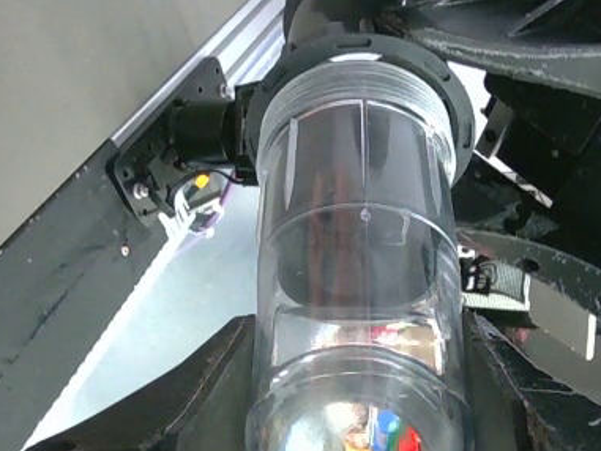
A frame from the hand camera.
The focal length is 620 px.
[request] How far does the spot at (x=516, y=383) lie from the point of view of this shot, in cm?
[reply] 9.6 cm.
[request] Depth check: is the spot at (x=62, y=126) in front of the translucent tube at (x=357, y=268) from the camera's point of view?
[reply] No.
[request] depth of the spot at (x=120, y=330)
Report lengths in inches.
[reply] 21.0 in.
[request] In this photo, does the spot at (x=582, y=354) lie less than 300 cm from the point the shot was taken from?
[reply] Yes.
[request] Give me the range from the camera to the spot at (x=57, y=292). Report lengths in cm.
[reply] 46.8 cm.
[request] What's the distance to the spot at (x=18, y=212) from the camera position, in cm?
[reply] 43.7 cm.
